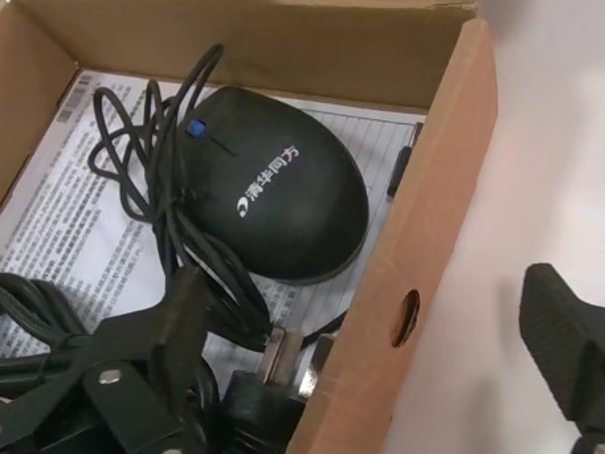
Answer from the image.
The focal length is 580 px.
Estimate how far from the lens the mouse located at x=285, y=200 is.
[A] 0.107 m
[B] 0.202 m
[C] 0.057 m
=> [B]
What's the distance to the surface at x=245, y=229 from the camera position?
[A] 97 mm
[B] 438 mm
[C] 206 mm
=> [C]
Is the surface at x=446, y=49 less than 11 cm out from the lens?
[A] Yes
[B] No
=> [B]
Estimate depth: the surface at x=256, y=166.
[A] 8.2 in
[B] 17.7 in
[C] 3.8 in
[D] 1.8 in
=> [A]
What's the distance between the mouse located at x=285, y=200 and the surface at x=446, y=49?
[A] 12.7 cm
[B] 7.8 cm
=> [B]
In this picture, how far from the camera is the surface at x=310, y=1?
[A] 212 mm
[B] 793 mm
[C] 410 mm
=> [A]
